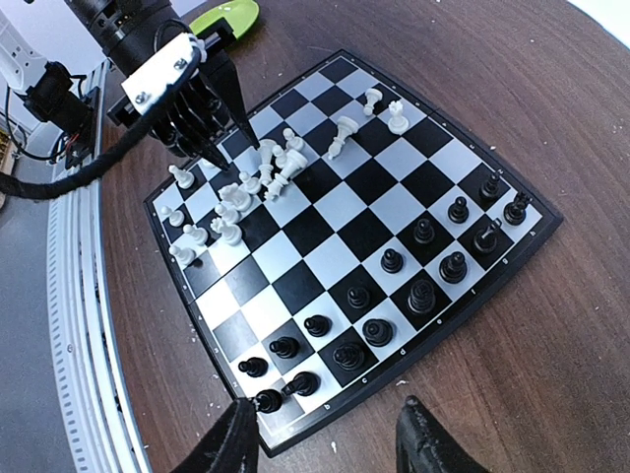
The left/right gap between the gripper fingers and the tiny turned white chessmen located at [372, 94] measures 1.7 inches right.
The left/right gap between the gripper fingers and the black chessmen located at [454, 268] measures 3.2 inches right.
The left/right gap between the gripper fingers and the white pawn located at [399, 123] measures 2.5 inches right.
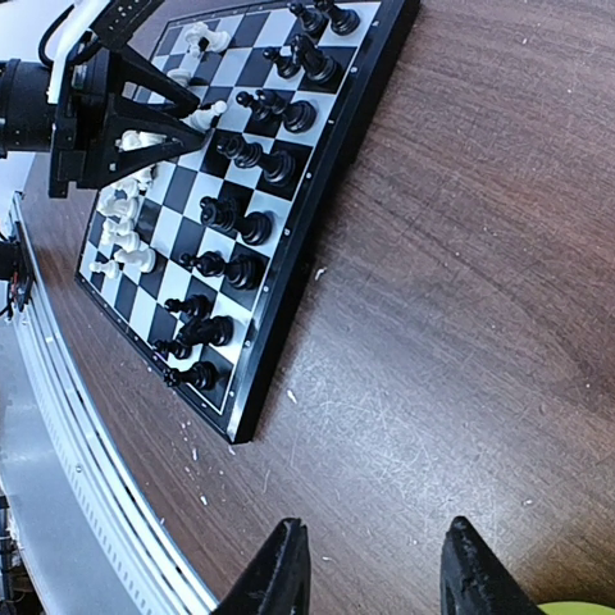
The left/right gap between the gripper fingers and the black chessmen located at [344, 19] measures 0.6 inches left.
The left/right gap between the gripper fingers and the white pawn located at [142, 259] measures 6.3 inches left.
The left/right gap between the gripper fingers and the tiny turned white chessmen located at [199, 32] measures 5.4 inches left.
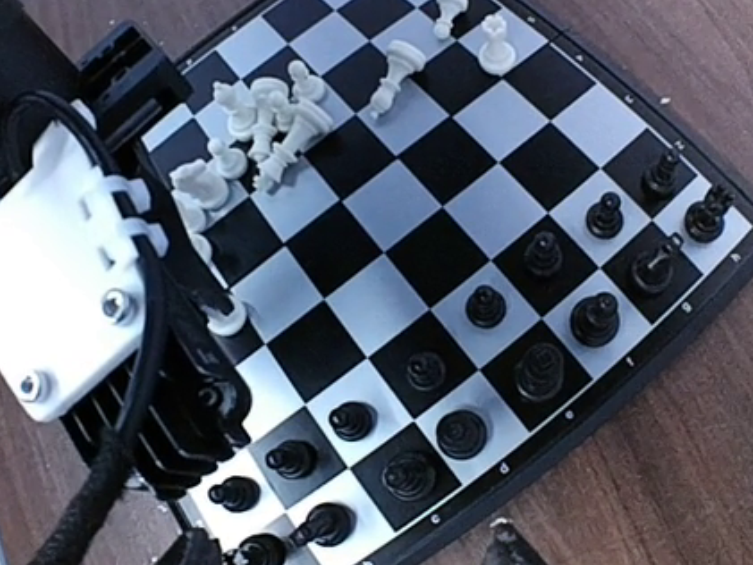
The left/right gap between the gripper fingers and the black chessmen located at [598, 312] measures 3.6 inches right.
The left/right gap between the gripper fingers and the white pawn located at [498, 56] measures 2.8 inches right.
The left/right gap between the gripper fingers and the tiny turned white chessmen located at [406, 58] measures 1.1 inches right.
